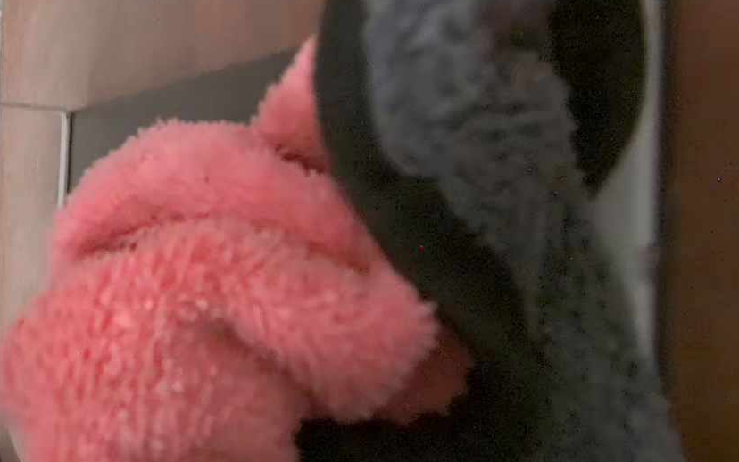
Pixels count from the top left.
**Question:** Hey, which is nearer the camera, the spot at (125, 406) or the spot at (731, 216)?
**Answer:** The spot at (125, 406) is the nearer one.

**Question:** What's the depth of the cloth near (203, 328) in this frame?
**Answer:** Looks like 2.5in.

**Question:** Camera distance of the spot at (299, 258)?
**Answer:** Its depth is about 2.7in.

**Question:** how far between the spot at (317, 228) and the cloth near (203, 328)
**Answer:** My estimate is 0.7in.

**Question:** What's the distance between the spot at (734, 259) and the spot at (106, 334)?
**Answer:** My estimate is 2.8in.

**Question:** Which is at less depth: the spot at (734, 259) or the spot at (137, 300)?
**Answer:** The spot at (137, 300) is nearer the lens.

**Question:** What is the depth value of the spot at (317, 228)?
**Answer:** Around 2.8in.

